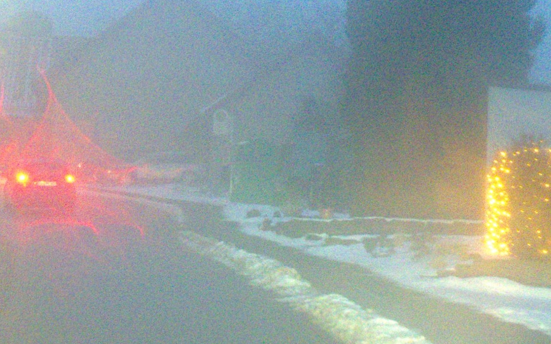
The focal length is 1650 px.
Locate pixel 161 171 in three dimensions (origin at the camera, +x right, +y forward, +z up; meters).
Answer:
(-4.87, 70.64, 0.00)

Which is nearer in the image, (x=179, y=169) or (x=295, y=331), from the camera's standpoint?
(x=295, y=331)

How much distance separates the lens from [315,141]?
174 feet

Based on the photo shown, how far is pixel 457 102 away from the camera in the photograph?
38.5 m

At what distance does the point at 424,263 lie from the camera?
24.0 metres

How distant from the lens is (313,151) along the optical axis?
52.9 m

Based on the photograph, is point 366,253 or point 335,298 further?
point 366,253

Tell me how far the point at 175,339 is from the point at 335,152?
126 feet

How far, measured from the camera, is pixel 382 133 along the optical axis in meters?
39.6

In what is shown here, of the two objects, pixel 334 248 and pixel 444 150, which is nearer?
pixel 334 248

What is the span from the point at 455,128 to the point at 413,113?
1101 millimetres

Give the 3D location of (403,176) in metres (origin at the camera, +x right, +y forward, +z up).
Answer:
(3.05, 39.48, -0.11)

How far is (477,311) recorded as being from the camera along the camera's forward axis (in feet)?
59.2

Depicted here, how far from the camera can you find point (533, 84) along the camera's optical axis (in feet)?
111

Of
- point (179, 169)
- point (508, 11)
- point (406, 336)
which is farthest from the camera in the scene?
point (179, 169)

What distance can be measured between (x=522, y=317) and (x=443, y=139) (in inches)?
871

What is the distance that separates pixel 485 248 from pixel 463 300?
7950mm

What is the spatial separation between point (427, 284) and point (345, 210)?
10.0m

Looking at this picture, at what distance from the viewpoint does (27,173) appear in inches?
1724

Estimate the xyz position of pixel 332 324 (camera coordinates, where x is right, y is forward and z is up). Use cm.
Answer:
(56, 1614, -149)

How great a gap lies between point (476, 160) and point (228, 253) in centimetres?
1281

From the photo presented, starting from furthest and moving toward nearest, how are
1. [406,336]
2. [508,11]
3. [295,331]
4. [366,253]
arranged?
[508,11]
[366,253]
[295,331]
[406,336]

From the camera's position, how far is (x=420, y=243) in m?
28.0
